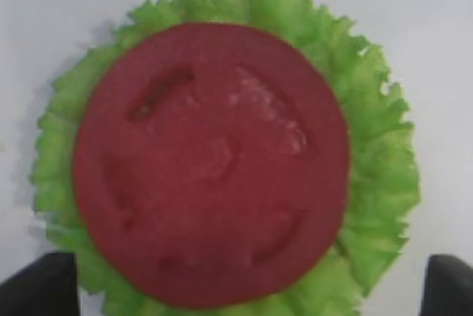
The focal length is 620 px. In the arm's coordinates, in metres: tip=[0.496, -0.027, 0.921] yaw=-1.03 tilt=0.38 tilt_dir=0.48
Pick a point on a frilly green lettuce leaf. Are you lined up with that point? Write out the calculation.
Frilly green lettuce leaf: at (318, 307)
Going straight down, the gripper lands at: (246, 258)
Gap right in the image ≈ 0.022 m
Gap up in the image ≈ -0.016 m
Image right, in the arm's axes = (cos(yaw), sin(yaw)) = (cos(-1.03), sin(-1.03)) = (0.515, -0.857)
Image up, in the arm's axes = (-sin(yaw), cos(yaw)) = (0.857, 0.515)
Move = gap right × image right + gap up × image up = 0.022 × (0.515, -0.857) + (-0.016) × (0.857, 0.515) = (-0.002, -0.027) m
Target = tip + move = (0.496, -0.027) + (-0.002, -0.027) = (0.494, -0.054) m
Length of the move = √((-0.002)² + (-0.027)²) = 0.027 m
Lined up (within 0.02 m)? 0.027 ≥ 0.02, so no
